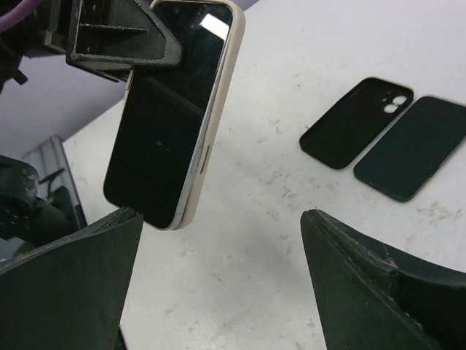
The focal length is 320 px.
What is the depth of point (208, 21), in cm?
19.3
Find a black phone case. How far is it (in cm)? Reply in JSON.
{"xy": [356, 119], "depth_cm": 41.7}
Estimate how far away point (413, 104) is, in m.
0.396
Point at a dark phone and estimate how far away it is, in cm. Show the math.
Position in the image: (403, 160)
Opposite edges: (395, 123), (440, 165)
Apparent size = √((440 − 395)² + (165 − 123)²) = 62 px
Physical size ≈ 7.4 cm
Depth = focal length × physical size / apparent size = 320 × 7.4 / 62 = 38.2 cm
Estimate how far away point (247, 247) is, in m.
0.373
